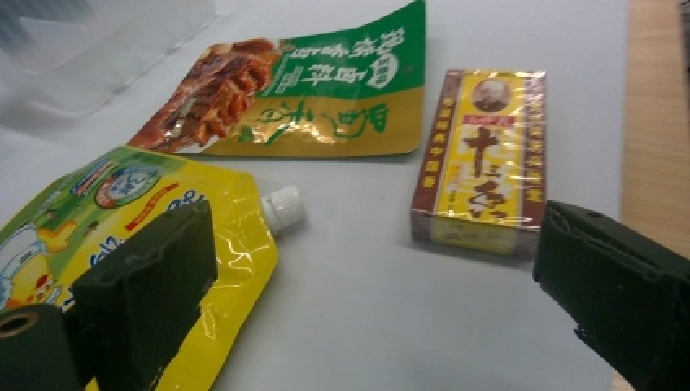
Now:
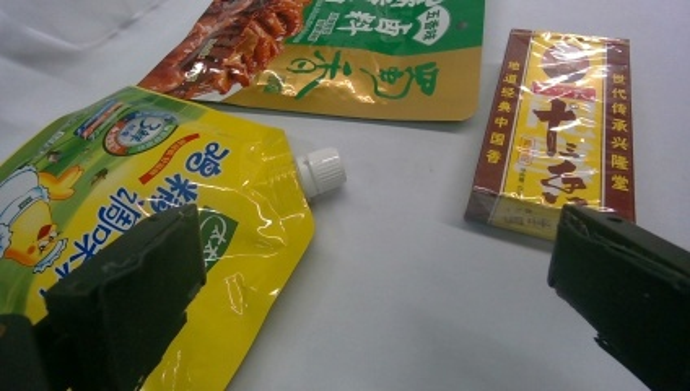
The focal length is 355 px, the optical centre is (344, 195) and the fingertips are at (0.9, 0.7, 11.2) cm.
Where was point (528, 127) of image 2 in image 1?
[458, 154]
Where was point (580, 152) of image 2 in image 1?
[501, 171]
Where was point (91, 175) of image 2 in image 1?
[84, 227]
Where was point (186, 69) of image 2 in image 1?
[170, 126]
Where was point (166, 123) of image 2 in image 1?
[150, 176]
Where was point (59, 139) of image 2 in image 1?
[56, 198]
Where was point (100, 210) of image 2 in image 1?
[91, 258]
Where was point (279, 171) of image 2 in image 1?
[246, 210]
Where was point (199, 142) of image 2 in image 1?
[178, 190]
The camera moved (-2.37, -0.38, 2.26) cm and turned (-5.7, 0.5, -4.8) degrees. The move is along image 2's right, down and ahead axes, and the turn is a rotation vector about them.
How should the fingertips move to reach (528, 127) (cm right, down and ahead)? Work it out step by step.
Same point in image 1: (458, 154)
Lens distortion: small
Without the rotation = (458, 154) rotated by (5.7, -0.5, 4.8) degrees = (461, 128)
Shift in x = 461 - 528 = -67 px
Pixels from centre = 461 - 344 = 117 px
Depth = (focal length × move right - pixels from centre × move ahead) / shift = (355 × (-2.37) - 117 × 2.26) / (-67) = (-841.35 - 264.42) / (-67) = -1105.77 / (-67) = 16.5 cm
Right of the camera = (x - centre x) × depth / focal length = (528 - 344) × 16.5 / 355 = 8.6 cm
Down from the camera = (y - centre y) × depth / focal length = (127 - 195) × 16.5 / 355 = -3.2 cm
Offset = (right, down, depth) - fingertips = (8.6, -3.2, 16.5) - (0.9, 0.7, 11.2) = (7.7, -3.9, 5.3) cm
Between the fingers? no
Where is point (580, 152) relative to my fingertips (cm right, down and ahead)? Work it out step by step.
Same point in image 1: (501, 171)
Lens distortion: small
Without the rotation = (501, 171) rotated by (5.7, -0.5, 4.8) degrees = (502, 149)
Shift in x = 502 - 580 = -78 px
Pixels from centre = 502 - 344 = 158 px
Depth = (focal length × move right - pixels from centre × move ahead) / shift = (355 × (-2.37) - 158 × 2.26) / (-78) = (-841.35 - 357.08) / (-78) = -1198.43 / (-78) = 15.4 cm
Right of the camera = (x - centre x) × depth / focal length = (580 - 344) × 15.4 / 355 = 10.2 cm
Down from the camera = (y - centre y) × depth / focal length = (152 - 195) × 15.4 / 355 = -1.9 cm
Offset = (right, down, depth) - fingertips = (10.2, -1.9, 15.4) - (0.9, 0.7, 11.2) = (9.3, -2.6, 4.2) cm
Between the fingers? no
